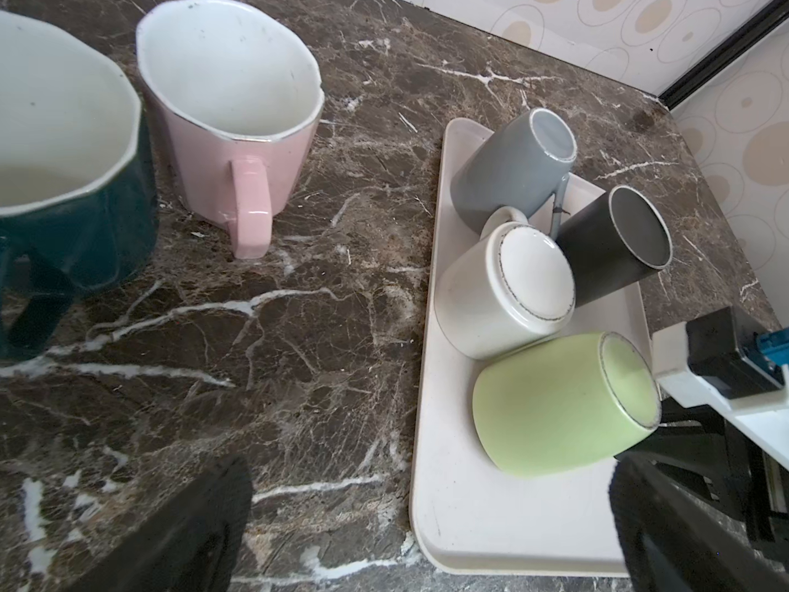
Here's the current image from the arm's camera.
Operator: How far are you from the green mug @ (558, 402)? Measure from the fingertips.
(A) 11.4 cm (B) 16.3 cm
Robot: (B)
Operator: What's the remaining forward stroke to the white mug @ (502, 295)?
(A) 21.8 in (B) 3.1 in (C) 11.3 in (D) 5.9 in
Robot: (D)
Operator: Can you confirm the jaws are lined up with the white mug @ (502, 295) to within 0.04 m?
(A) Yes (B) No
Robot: (B)
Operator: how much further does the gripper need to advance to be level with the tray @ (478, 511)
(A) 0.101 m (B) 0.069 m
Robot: (A)
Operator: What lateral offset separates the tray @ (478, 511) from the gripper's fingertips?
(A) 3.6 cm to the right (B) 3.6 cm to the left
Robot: (A)
